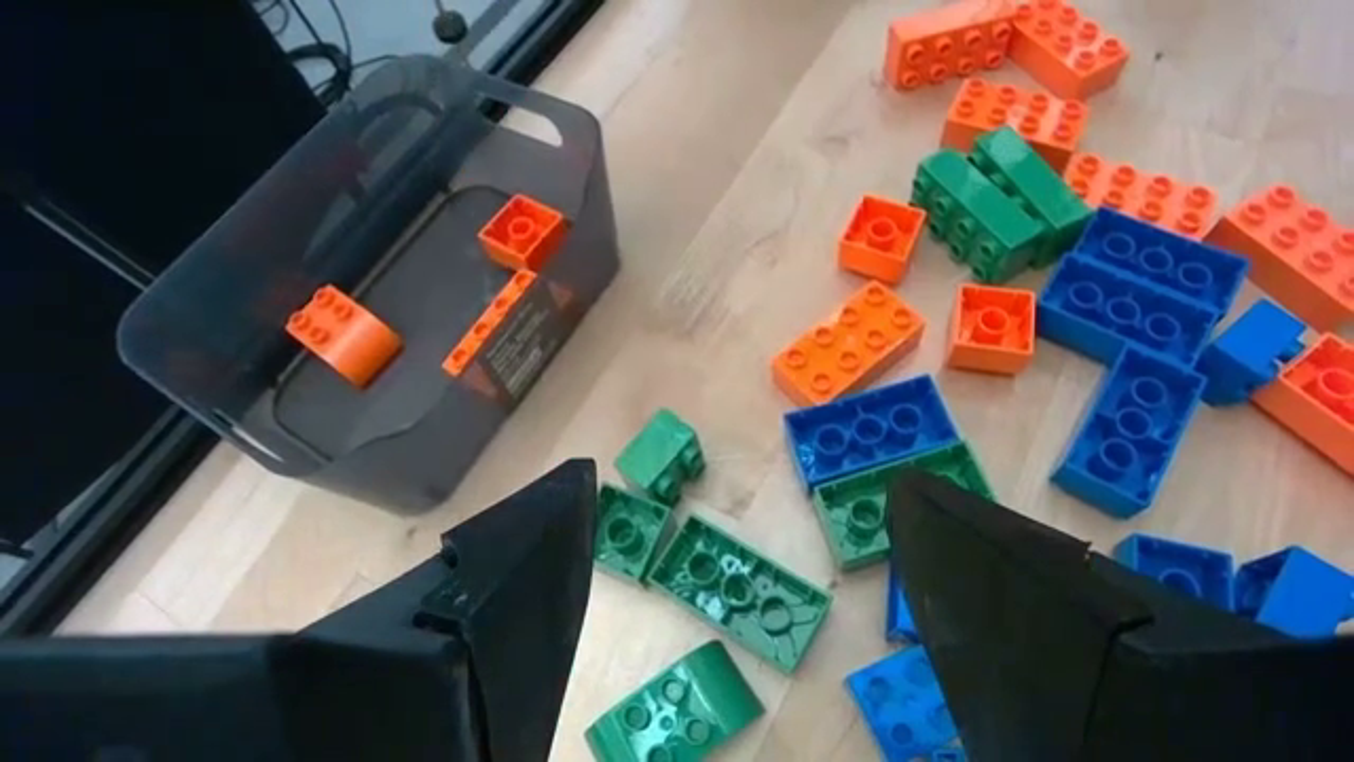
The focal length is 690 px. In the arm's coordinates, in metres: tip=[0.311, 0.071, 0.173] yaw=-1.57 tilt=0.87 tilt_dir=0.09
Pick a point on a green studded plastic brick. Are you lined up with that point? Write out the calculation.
Green studded plastic brick: pixel (758, 604)
Where the gripper would land, going straight down: (763, 667)
Offset right in the image ≈ -0.001 m
Offset up in the image ≈ 0.022 m
Image right, in the arm's axes = (cos(yaw), sin(yaw)) = (cos(-1.57), sin(-1.57)) = (0.001, -1.000)
Image up, in the arm's axes = (-sin(yaw), cos(yaw)) = (1.000, 0.001)
Move = offset right × image right + offset up × image up = -0.001 × (0.001, -1.000) + 0.022 × (1.000, 0.001) = (0.022, 0.001) m
New position = tip + move = (0.311, 0.071) + (0.022, 0.001) = (0.333, 0.072) m
Length of the move = √(0.022² + 0.001²) = 0.022 m
Lined up (within 0.02 m)? 0.022 ≥ 0.02, so no
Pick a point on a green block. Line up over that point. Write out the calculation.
Green block: pixel (661, 462)
Where the gripper would land, going straight down: (763, 667)
Offset right in the image ≈ -0.037 m
Offset up in the image ≈ 0.076 m
Image right, in the arm's axes = (cos(yaw), sin(yaw)) = (cos(-1.57), sin(-1.57)) = (0.001, -1.000)
Image up, in the arm's axes = (-sin(yaw), cos(yaw)) = (1.000, 0.001)
Move = offset right × image right + offset up × image up = -0.037 × (0.001, -1.000) + 0.076 × (1.000, 0.001) = (0.076, 0.037) m
New position = tip + move = (0.311, 0.071) + (0.076, 0.037) = (0.387, 0.108) m
Length of the move = √(0.076² + 0.037²) = 0.085 m
Already lined up (within 0.02 m)? 0.085 ≥ 0.02, so no
